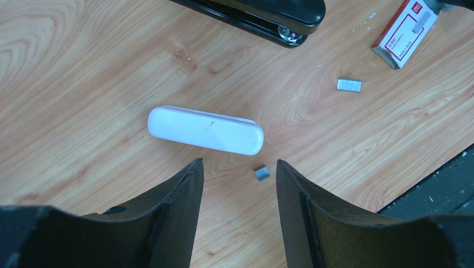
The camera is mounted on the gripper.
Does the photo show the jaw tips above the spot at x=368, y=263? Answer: yes
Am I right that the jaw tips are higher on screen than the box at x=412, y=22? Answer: no
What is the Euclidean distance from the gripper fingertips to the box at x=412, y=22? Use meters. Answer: about 0.258 m
